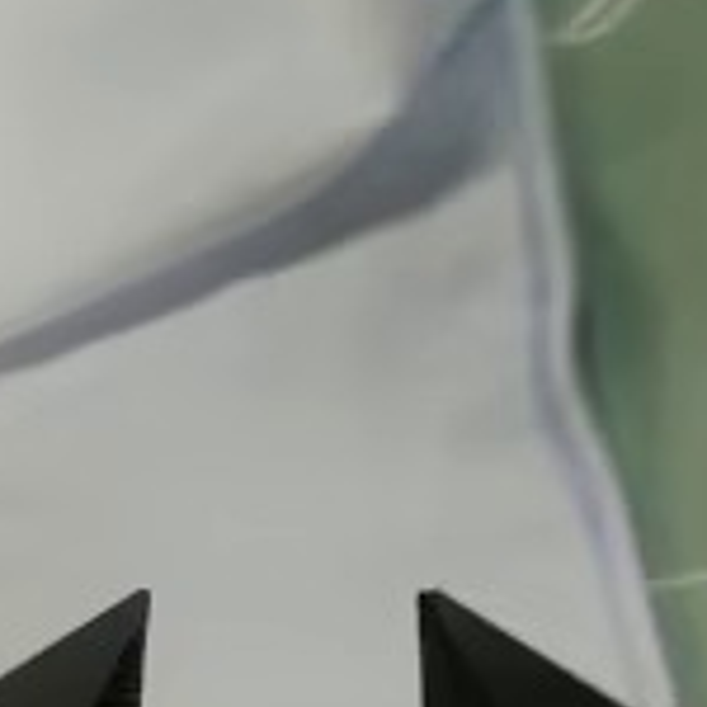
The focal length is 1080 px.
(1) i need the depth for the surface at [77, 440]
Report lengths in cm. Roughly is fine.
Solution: 33 cm
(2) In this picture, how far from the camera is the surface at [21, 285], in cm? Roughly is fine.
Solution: 34 cm
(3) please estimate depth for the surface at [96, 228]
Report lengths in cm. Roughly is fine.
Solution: 31 cm
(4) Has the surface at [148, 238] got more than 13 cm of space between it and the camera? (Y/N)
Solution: Y
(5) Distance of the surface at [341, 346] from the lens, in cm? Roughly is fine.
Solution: 27 cm
